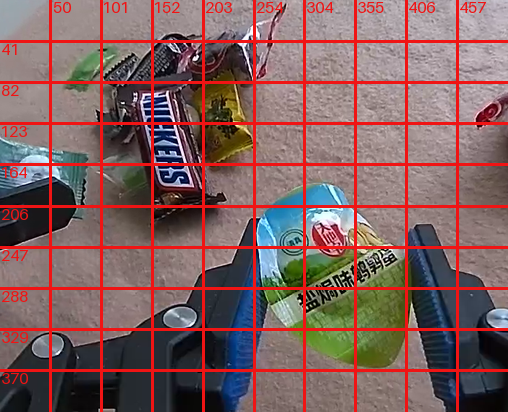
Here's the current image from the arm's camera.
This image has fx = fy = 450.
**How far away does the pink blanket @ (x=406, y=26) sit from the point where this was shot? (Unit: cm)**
From the viewpoint of this photo, the pink blanket @ (x=406, y=26) is 25.2 cm away.

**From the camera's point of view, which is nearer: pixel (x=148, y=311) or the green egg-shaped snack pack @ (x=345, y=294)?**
Weighing pixel (x=148, y=311) against the green egg-shaped snack pack @ (x=345, y=294) for camera distance, the nearer is the green egg-shaped snack pack @ (x=345, y=294).

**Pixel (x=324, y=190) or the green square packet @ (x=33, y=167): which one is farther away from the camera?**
Ranking pixel (x=324, y=190) and the green square packet @ (x=33, y=167) by depth, the farther comes out as the green square packet @ (x=33, y=167).

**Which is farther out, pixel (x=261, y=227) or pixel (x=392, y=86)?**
For pixel (x=261, y=227) versus pixel (x=392, y=86), the deeper object is pixel (x=392, y=86).

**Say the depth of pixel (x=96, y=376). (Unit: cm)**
Looking through the camera, pixel (x=96, y=376) is about 7.7 cm away.

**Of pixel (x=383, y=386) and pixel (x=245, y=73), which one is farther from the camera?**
In this photo, of pixel (x=245, y=73) and pixel (x=383, y=386), the more distant one is pixel (x=245, y=73).

